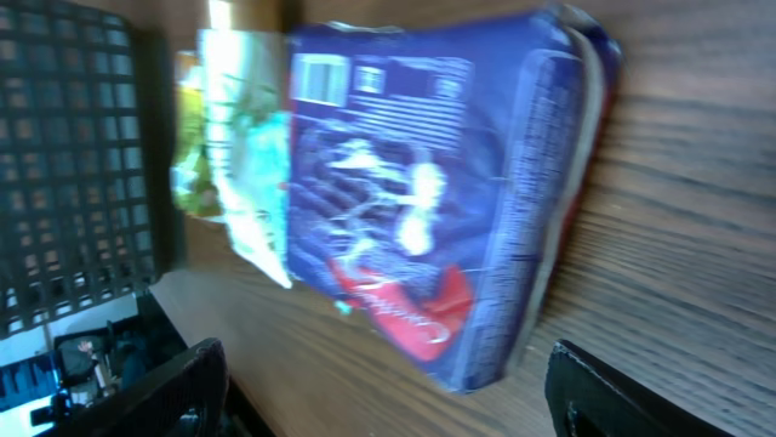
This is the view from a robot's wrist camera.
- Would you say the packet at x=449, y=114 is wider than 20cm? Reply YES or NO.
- NO
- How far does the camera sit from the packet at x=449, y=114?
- 0.118m
